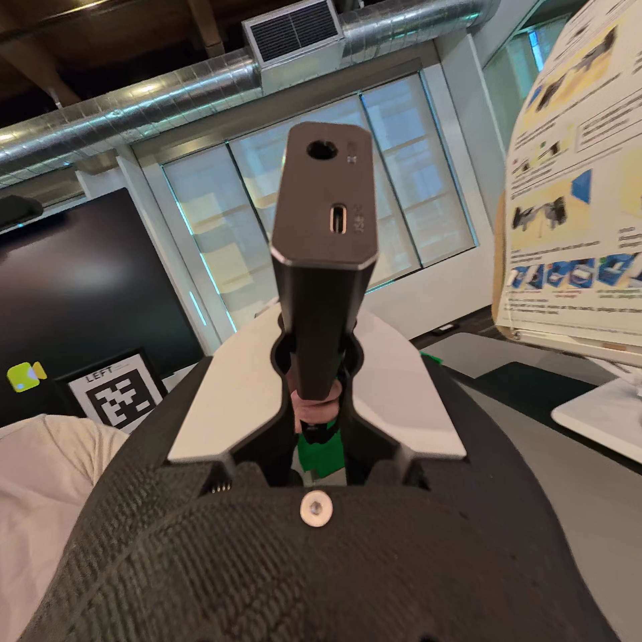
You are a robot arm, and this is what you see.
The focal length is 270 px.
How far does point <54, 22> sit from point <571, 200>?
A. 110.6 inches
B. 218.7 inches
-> A
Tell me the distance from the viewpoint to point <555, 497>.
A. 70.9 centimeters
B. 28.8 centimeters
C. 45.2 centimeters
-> B
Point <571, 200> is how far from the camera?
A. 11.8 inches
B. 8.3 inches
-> A
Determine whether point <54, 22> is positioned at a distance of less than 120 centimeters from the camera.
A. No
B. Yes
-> A
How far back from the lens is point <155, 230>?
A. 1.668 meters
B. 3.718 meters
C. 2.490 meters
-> C
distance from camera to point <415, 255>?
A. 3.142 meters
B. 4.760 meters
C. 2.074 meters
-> A
